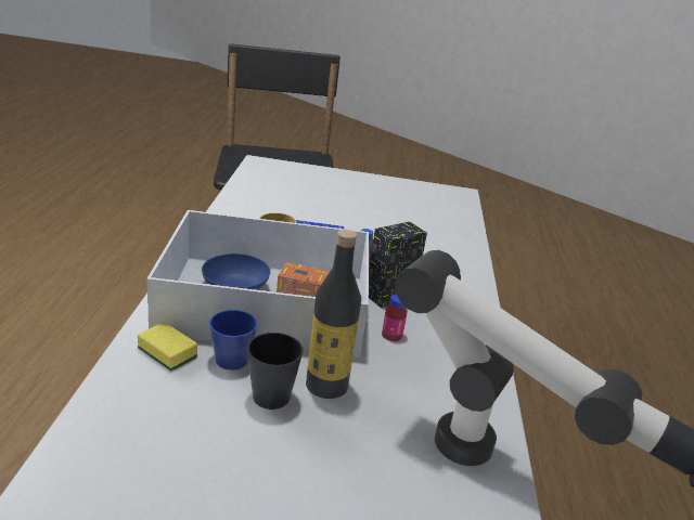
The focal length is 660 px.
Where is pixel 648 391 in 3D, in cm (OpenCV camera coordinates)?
(105.2, 45.9, 230.2)

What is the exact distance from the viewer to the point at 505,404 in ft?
3.88

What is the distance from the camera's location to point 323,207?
6.031 feet

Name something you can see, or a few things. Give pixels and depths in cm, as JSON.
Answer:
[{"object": "bottle", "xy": [394, 320], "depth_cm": 128.9}, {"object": "bowl", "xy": [236, 271], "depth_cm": 144.7}, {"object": "box", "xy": [393, 258], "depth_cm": 136.3}]

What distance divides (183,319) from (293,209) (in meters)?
0.65

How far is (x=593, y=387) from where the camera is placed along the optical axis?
2.939 ft

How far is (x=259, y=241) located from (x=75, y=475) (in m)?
0.67

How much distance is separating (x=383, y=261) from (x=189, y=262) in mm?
442

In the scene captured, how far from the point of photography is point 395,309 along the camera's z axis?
4.211 feet

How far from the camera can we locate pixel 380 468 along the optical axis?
1.01 metres

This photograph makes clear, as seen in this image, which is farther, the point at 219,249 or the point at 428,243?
the point at 428,243

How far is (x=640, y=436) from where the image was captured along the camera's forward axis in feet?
2.86

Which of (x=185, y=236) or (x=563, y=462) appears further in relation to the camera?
(x=563, y=462)

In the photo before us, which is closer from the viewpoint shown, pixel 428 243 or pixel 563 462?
pixel 428 243

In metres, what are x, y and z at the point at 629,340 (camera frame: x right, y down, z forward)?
(1.102, 0.315, 2.578)

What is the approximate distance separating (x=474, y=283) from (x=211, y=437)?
30.32 inches

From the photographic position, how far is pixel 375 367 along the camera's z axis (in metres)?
1.23

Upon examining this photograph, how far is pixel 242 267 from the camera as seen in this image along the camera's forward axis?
1451 millimetres
